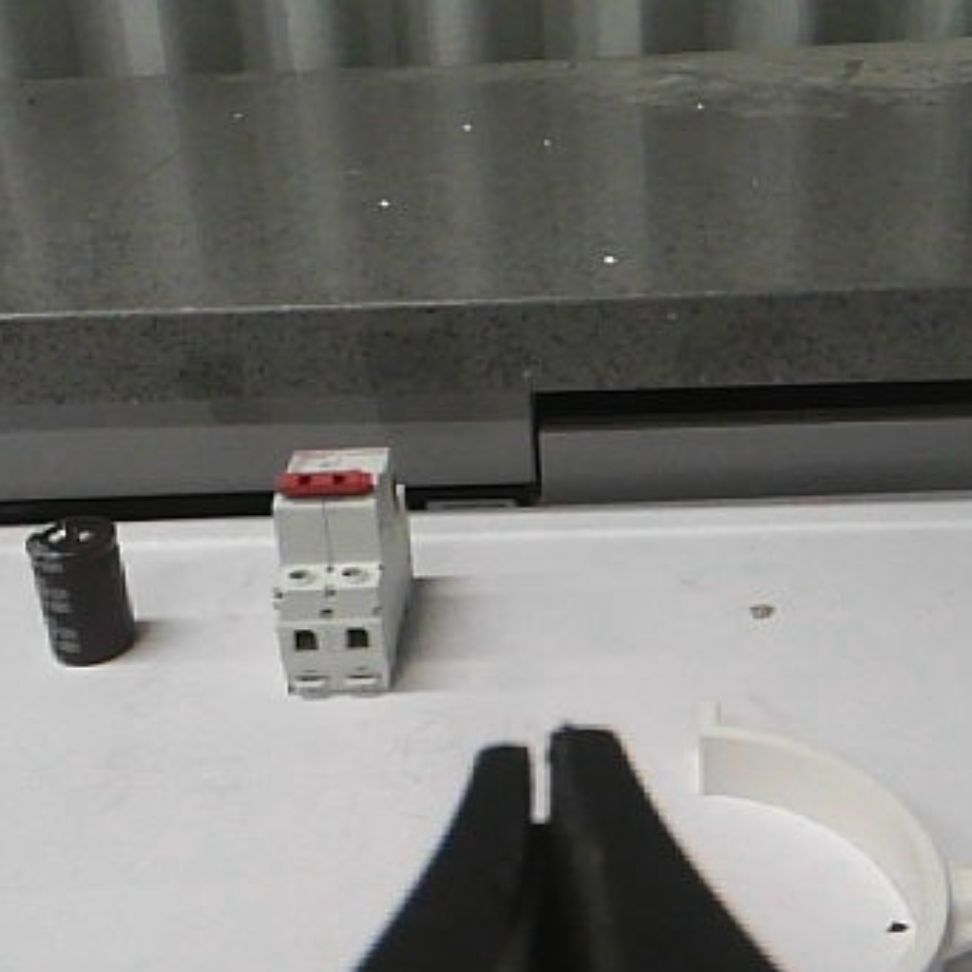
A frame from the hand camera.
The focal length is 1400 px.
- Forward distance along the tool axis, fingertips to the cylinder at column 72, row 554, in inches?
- Close to 13.5 in.
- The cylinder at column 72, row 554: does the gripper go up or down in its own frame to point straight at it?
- Shift down.
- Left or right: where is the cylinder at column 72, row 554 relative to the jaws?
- Looks like left.
